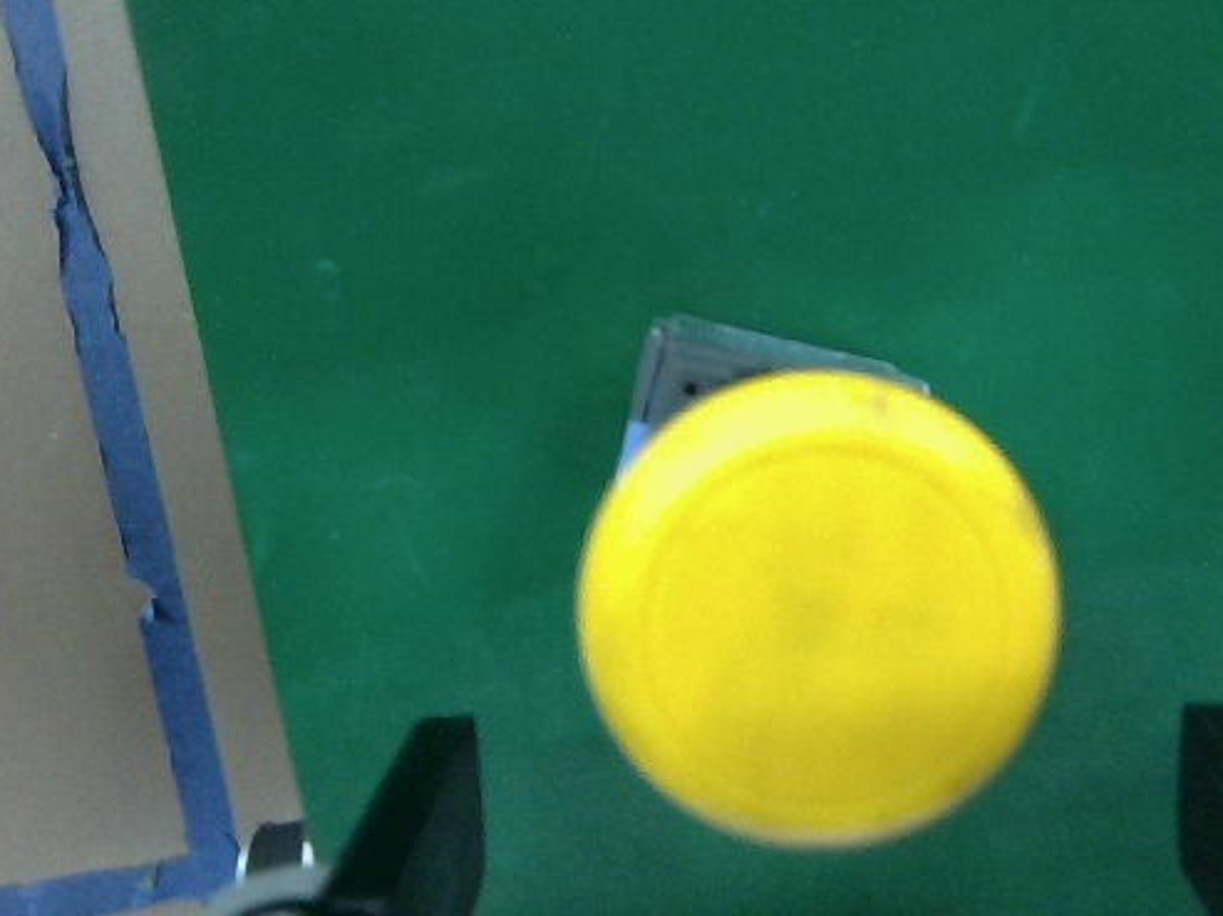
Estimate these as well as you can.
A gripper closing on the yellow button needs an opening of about 5.6 cm.
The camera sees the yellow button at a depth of 12.8 cm.
